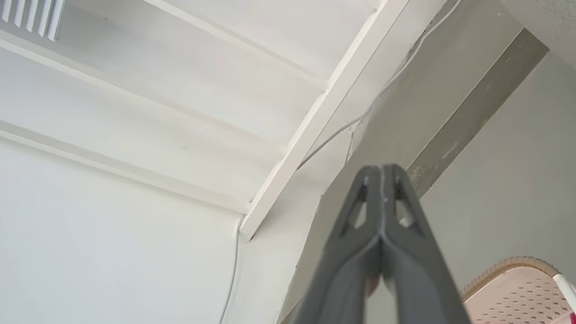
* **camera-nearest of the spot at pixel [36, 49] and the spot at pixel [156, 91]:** the spot at pixel [36, 49]
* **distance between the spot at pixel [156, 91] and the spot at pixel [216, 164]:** 242 millimetres
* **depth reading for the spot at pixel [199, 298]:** 1022 millimetres
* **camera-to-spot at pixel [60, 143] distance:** 946 millimetres
